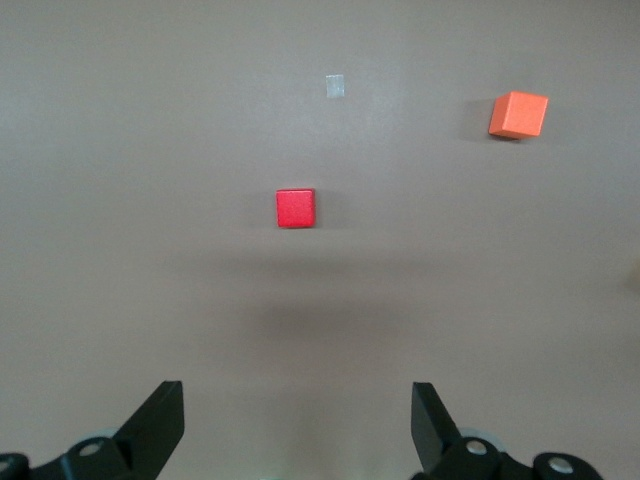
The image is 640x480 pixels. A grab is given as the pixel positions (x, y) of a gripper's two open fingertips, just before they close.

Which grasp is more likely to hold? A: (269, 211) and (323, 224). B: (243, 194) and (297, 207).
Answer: A

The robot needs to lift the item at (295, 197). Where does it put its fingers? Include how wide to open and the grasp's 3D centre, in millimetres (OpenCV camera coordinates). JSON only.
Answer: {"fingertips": [[272, 207], [322, 205]], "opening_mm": 71, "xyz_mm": [-37, -54, 549]}

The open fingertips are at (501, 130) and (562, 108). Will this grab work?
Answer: No

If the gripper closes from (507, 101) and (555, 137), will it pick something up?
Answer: No

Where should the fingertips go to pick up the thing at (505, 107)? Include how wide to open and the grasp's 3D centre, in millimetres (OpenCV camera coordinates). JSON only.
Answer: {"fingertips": [[494, 145], [535, 87]], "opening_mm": 89, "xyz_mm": [256, -170, 515]}

